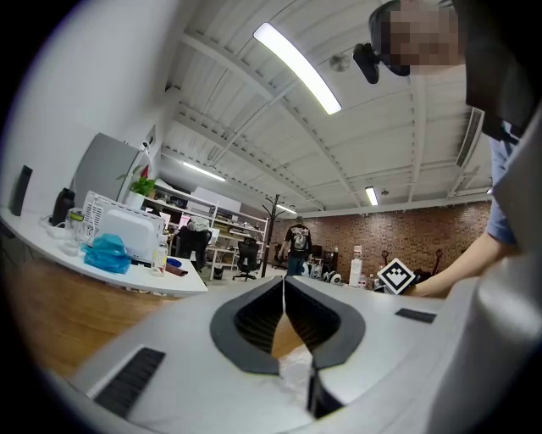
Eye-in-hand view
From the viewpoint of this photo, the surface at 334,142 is 1.987 m away.
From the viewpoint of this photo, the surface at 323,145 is 2.092 m away.
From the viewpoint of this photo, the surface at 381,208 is 3.455 m away.
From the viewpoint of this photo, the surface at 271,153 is 2.548 m away.
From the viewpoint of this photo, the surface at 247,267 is 2.544 m away.
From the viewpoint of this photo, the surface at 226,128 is 1.974 m away.
